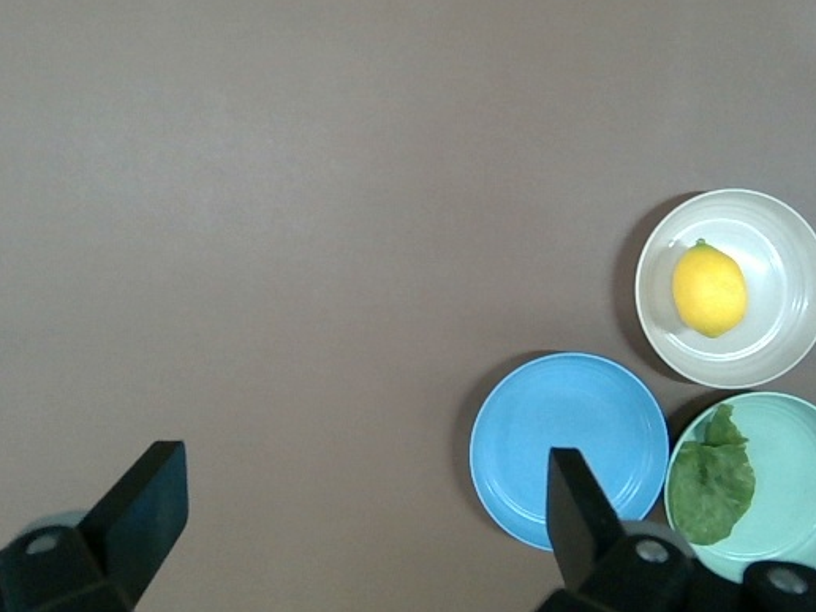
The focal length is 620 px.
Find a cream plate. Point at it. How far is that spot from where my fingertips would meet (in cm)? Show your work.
Where the fingertips would meet: at (368, 477), depth: about 16.4 cm
Cream plate: at (782, 255), depth: about 61.8 cm
Ahead = object depth - fingertip depth = 61.8 - 16.4 = 45.4 cm
Right of the fingertips: about 39.1 cm
Down from the fingertips: about -5.2 cm
Total distance = sqrt(ahead^2 + right^2 + down^2) = sqrt(45.4^2 + 39.1^2 + (-5.2)^2) = 60.1 cm
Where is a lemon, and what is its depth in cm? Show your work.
Position in the image: (707, 288)
Opposite edges: (674, 272), (745, 310)
Apparent size = sqrt((745 - 674)^2 + (310 - 272)^2) = 81 px
Real size: about 7.2 cm
Distance = focal length * real size / apparent size = 620 * 7.2 / 81 = 55.1 cm
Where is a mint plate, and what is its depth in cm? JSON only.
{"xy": [807, 483], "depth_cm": 62.4}
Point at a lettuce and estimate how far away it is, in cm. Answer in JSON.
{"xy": [710, 479], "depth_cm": 61.2}
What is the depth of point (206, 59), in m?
0.612
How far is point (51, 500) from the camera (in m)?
0.612
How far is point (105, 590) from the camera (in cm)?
8.6
